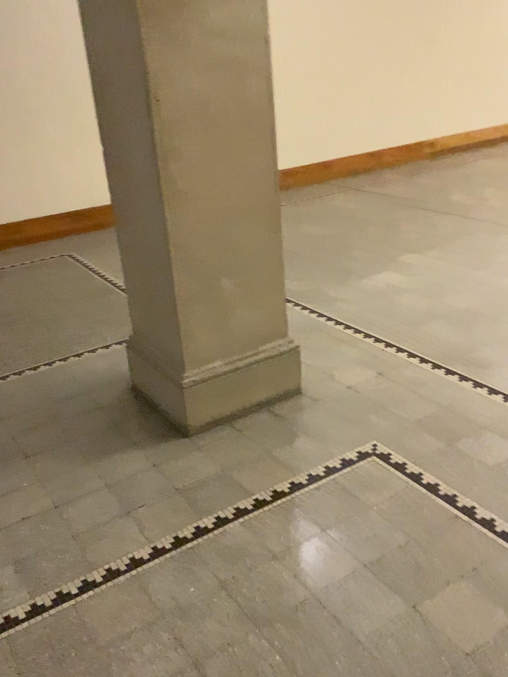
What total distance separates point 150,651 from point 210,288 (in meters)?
1.38

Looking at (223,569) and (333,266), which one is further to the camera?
(333,266)

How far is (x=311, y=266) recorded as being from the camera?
4.76 m

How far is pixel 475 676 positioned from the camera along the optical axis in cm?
172

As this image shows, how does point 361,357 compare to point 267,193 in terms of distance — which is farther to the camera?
point 361,357

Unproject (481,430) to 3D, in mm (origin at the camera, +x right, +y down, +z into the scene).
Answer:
(919, 370, 2731)

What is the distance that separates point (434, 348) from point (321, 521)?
143 cm

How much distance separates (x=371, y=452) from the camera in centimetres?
264

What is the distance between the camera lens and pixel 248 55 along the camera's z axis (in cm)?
248

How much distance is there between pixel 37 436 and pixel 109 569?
971mm

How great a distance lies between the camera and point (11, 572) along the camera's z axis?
2.17m

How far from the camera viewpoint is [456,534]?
2189 mm

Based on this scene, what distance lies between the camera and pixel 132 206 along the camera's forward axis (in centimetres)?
267

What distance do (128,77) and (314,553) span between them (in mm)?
1819

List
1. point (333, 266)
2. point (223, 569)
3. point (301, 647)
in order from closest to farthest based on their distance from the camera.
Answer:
point (301, 647) → point (223, 569) → point (333, 266)

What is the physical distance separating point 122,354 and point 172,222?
1.30m

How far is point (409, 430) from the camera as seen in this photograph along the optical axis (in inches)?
109

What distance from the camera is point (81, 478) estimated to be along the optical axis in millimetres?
2626

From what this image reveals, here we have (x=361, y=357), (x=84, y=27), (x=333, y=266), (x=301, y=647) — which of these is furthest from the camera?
(x=333, y=266)

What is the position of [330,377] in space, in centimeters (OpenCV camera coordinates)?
(37, 18, 323)

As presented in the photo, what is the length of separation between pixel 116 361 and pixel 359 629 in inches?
83.4

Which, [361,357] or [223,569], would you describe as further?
[361,357]

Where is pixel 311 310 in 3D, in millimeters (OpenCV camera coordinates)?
(343, -166, 3984)
